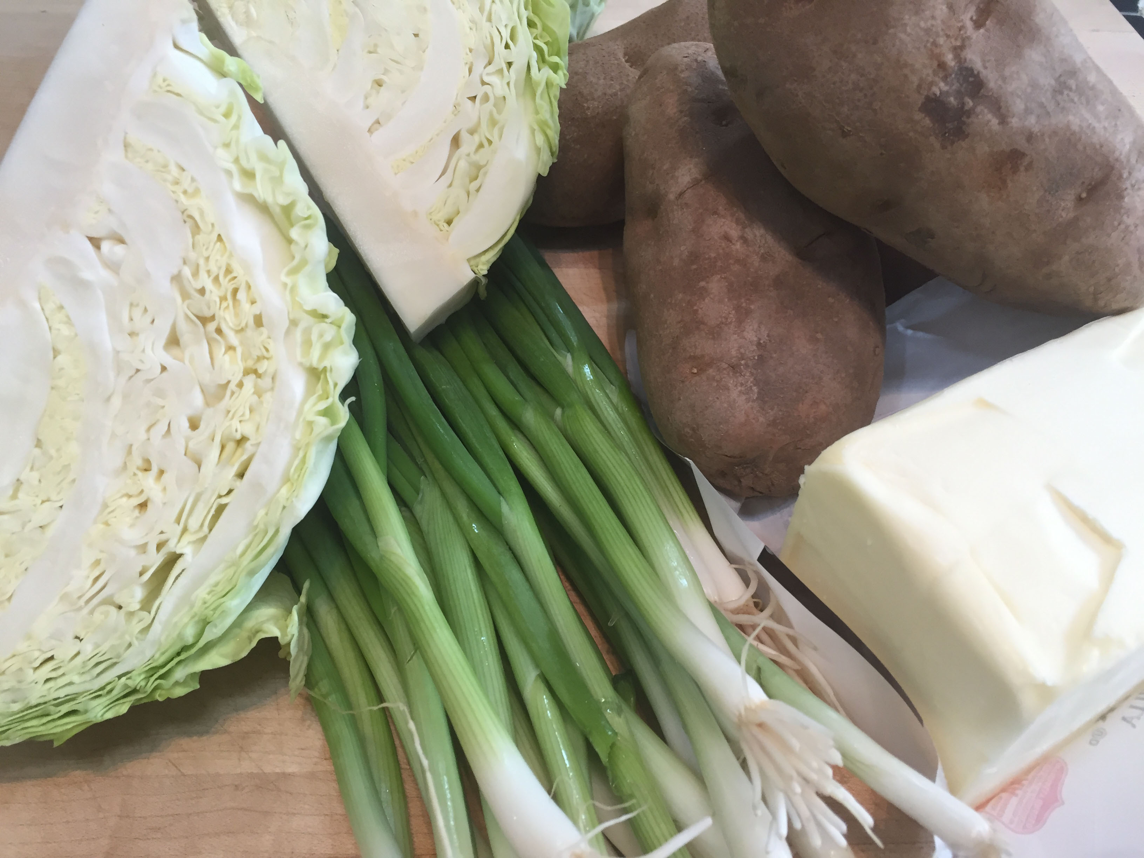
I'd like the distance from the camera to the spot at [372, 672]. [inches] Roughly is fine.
Around 8 in.

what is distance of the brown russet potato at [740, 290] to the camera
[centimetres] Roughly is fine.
Around 23 cm.

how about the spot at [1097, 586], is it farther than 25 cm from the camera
No.

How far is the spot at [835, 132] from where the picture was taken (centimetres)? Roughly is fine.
Around 21 cm.

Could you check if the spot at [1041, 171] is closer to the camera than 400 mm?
Yes.

